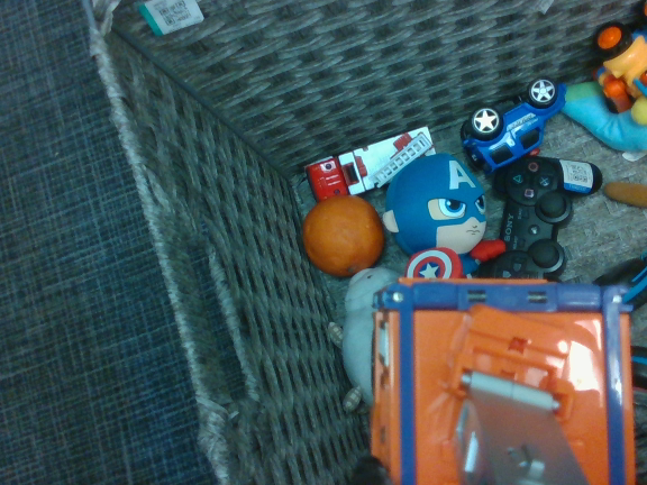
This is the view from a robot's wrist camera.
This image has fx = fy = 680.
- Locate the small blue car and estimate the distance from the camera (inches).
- x=511, y=121, 13.8 inches
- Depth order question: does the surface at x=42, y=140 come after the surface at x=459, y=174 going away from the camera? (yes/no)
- Yes
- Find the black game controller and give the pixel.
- x=535, y=204
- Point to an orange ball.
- x=343, y=235
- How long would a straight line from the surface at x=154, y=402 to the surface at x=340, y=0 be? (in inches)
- About 10.5 inches
